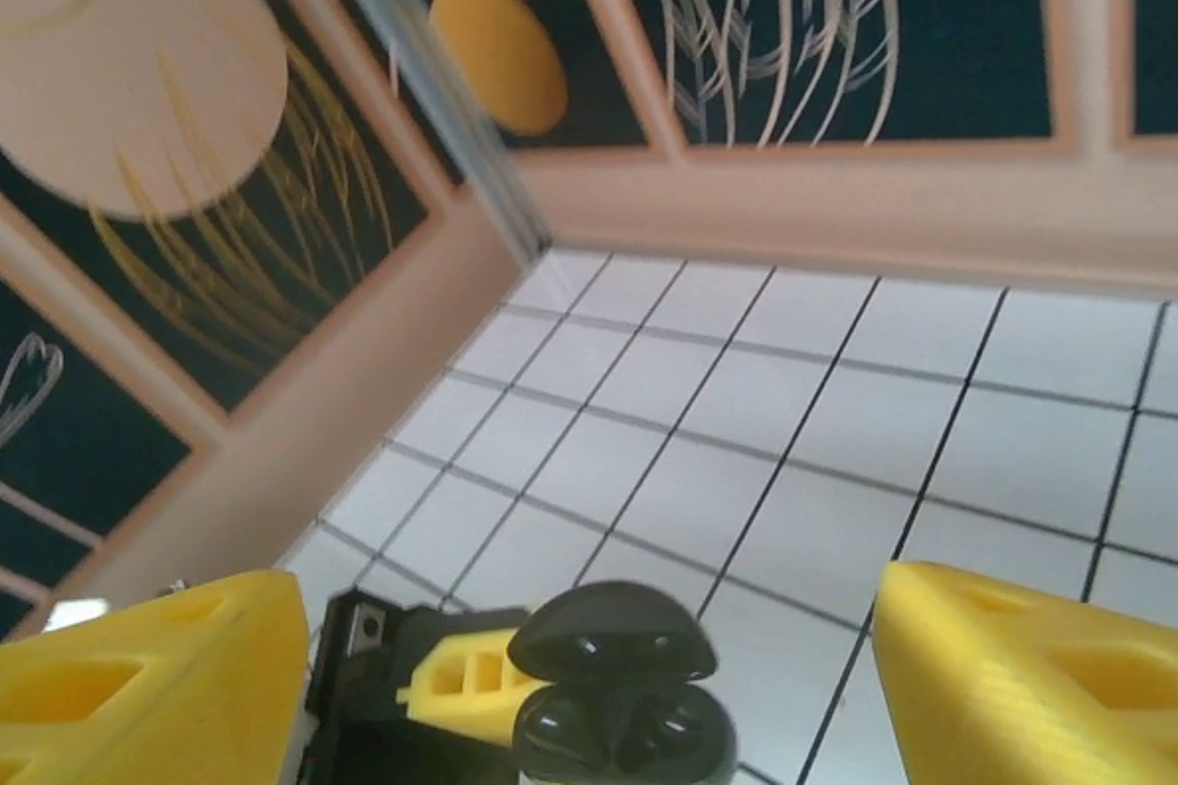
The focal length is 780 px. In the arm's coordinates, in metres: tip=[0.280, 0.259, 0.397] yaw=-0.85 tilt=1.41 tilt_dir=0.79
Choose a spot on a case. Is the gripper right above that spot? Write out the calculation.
Case: pixel (621, 714)
Where the gripper would land: below the picture
Gap right in the picture ≈ -0.027 m
Gap up in the picture ≈ 0.029 m
Picture right, in the arm's axes = (cos(yaw), sin(yaw)) = (cos(-0.85), sin(-0.85)) = (0.660, -0.751)
Picture up, in the arm's axes = (-sin(yaw), cos(yaw)) = (0.751, 0.660)
Move = gap right × picture right + gap up × picture up = -0.027 × (0.660, -0.751) + 0.029 × (0.751, 0.660) = (0.004, 0.039) m
New position = tip + move = (0.280, 0.259) + (0.004, 0.039) = (0.284, 0.298) m
Distance to move = √(0.004² + 0.039²) = 0.039 m
Lined up (within 0.02 m)? 0.039 ≥ 0.02, so no
